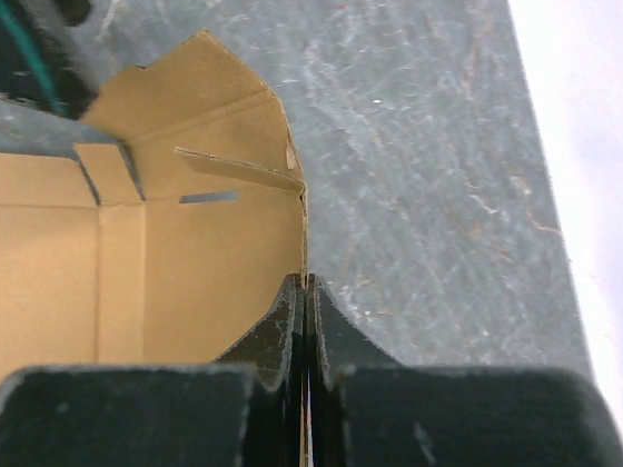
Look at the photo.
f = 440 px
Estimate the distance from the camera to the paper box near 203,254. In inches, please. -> 8.2 inches
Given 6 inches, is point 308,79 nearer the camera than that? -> no
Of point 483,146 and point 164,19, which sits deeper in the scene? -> point 483,146
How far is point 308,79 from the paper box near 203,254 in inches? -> 7.3 inches
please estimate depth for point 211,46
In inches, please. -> 5.6 inches
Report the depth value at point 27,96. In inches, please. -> 4.5 inches
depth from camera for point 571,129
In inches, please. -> 19.0 inches
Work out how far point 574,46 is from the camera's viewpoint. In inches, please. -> 17.7 inches
